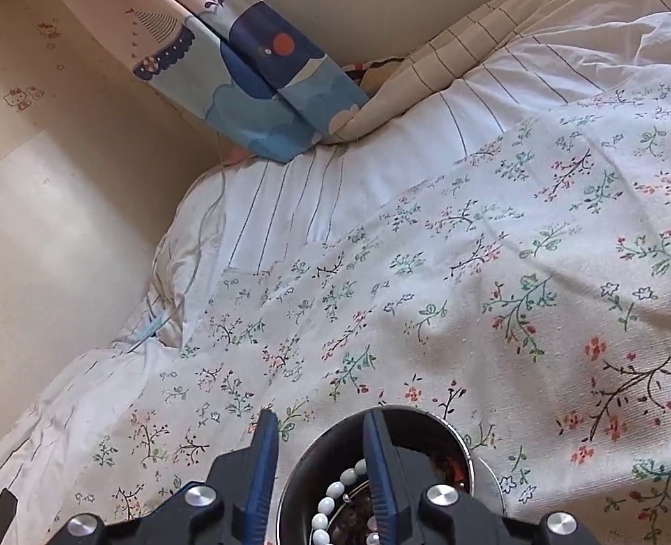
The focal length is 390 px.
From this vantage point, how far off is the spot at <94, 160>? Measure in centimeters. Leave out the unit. 89.5
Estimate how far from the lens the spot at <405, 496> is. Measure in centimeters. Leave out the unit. 7.7
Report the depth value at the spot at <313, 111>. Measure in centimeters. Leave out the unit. 82.1
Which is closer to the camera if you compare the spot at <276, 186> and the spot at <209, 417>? spot at <209, 417>
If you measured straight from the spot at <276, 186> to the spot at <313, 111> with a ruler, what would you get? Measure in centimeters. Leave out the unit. 20.4
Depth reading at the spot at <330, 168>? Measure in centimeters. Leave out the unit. 76.4
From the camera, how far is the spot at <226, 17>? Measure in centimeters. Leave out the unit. 74.3
